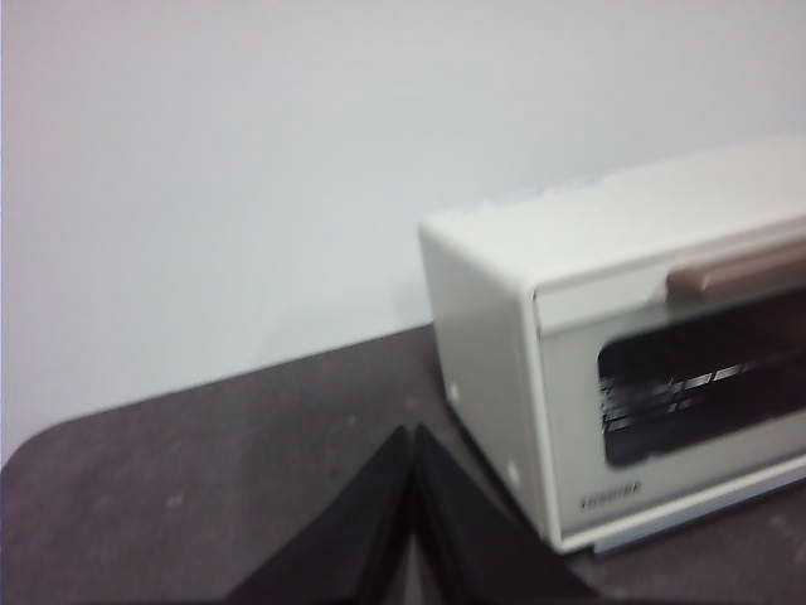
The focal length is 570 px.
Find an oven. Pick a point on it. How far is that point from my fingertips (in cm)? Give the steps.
Where the fingertips would meet: at (417, 440), depth ≈ 12.3 cm
Oven: at (504, 342), depth ≈ 32.7 cm
Forward = object depth - fingertip depth = 32.7 - 12.3 = 20.4 cm
Right of the fingertips ≈ 5.2 cm
Down from the fingertips ≈ -0.7 cm
Straight-line distance = √(forward² + right² + down²) = √(20.4² + 5.2² + (-0.7)²) = 21.1 cm
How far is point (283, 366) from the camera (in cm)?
74.5
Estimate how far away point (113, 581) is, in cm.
43.2
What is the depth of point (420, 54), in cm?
67.4
